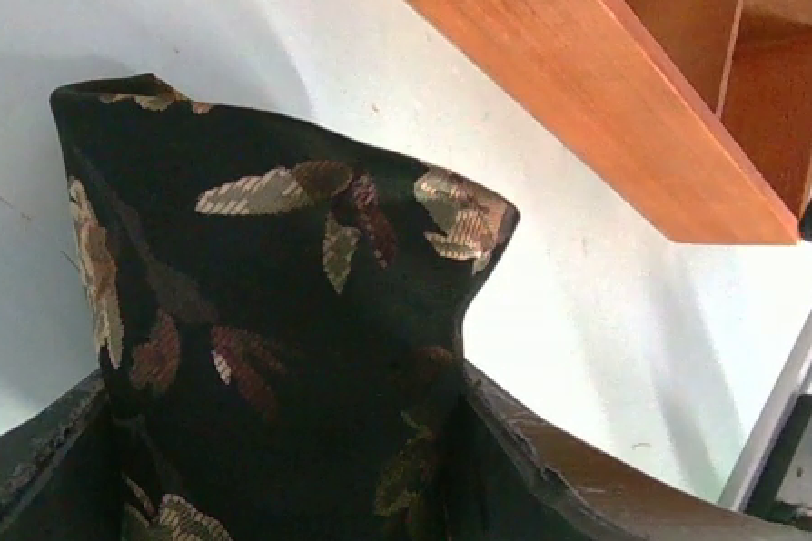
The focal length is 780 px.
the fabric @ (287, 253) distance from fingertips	0.051 metres
